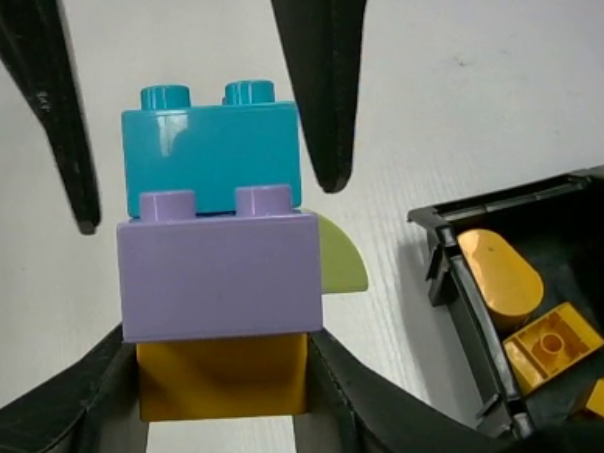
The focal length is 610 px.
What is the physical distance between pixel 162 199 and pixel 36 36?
50 mm

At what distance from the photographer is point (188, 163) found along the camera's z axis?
10.7 centimetres

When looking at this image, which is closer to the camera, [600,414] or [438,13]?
[600,414]

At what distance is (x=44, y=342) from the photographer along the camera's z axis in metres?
0.420

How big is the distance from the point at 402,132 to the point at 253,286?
0.408 meters

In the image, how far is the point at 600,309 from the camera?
1.354 ft

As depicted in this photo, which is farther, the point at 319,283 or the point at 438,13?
the point at 438,13

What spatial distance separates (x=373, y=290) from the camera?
16.83 inches

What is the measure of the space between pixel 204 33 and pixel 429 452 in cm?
53.3

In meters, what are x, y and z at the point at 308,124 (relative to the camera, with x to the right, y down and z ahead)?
(0.001, -0.026, 0.162)

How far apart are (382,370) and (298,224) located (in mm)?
321

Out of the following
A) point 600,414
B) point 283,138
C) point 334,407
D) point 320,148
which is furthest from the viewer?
point 600,414

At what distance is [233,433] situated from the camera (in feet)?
1.265

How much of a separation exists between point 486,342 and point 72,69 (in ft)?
0.882

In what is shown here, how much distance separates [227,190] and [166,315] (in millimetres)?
26

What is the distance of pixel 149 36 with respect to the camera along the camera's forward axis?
55.4 centimetres

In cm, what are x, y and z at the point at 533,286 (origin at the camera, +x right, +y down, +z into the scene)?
(13.8, 3.6, 38.8)

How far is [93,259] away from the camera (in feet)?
1.473

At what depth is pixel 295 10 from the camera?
15.6 centimetres

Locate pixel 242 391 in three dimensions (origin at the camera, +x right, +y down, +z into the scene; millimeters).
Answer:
(-11, 31, 115)

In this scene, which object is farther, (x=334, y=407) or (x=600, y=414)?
(x=600, y=414)

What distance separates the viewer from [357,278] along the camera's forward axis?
5.21 inches

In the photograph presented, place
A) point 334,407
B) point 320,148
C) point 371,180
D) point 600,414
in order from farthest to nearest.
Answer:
point 371,180
point 600,414
point 320,148
point 334,407
